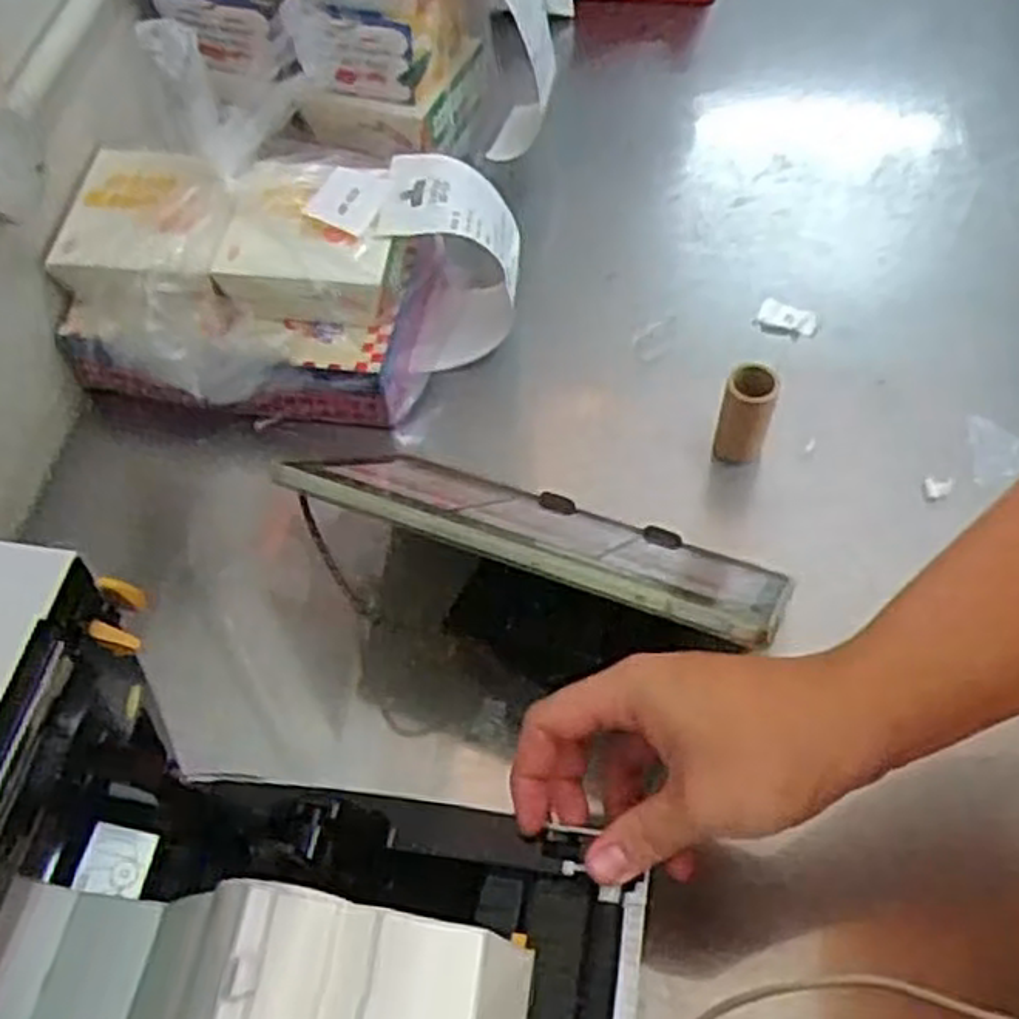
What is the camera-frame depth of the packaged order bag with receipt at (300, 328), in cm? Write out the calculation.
Opposite edges: (47, 268), (518, 277)
Actual span across the line of sight ≈ 31.6 cm
Apparent span = √((518 - 47)² + (277 - 268)²) = 471 px
Focal length ≈ 1050 px
Distance from the camera = focal length × actual span / apparent span = 1050 × 31.6 / 471 = 70.4 cm
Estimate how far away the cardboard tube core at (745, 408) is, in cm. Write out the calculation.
Opposite edges: (758, 363), (732, 465)
Actual span across the line of sight ≈ 6.6 cm
Apparent span = √((758 - 732)² + (465 - 363)²) = 105 px
Distance from the camera = focal length × actual span / apparent span = 1050 × 6.6 / 105 = 66.0 cm
